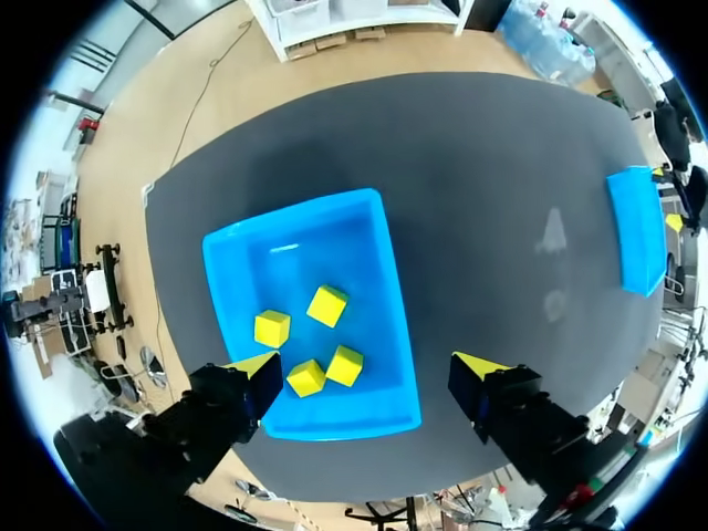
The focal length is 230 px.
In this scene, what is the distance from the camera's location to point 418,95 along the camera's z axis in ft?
0.735

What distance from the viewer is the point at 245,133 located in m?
0.232

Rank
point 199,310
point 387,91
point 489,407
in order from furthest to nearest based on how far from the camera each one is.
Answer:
point 199,310 → point 387,91 → point 489,407

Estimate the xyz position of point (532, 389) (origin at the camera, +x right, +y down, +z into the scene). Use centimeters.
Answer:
(6.3, 4.5, 6.2)

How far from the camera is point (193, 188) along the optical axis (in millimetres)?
236

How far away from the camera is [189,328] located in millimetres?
259

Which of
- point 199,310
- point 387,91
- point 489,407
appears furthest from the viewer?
point 199,310

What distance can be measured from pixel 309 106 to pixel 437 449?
502mm

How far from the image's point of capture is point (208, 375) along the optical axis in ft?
0.203

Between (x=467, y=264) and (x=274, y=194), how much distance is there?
0.752 ft

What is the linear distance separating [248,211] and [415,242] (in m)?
0.192

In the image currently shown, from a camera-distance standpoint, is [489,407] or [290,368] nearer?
[489,407]

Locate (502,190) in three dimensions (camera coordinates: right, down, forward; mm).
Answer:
(166, -96, 233)

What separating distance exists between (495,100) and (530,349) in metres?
0.349

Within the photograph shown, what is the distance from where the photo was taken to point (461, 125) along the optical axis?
8.93 inches

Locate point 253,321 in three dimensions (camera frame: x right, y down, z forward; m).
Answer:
(-0.125, 0.057, 0.237)

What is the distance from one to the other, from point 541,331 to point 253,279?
1.247ft

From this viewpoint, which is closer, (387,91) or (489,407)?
(489,407)

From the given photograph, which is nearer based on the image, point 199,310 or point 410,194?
point 410,194

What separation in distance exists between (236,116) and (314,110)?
119 mm

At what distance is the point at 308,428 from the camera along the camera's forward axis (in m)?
0.205

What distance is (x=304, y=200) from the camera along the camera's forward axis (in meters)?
0.240

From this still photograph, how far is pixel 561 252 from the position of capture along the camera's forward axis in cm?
23.7
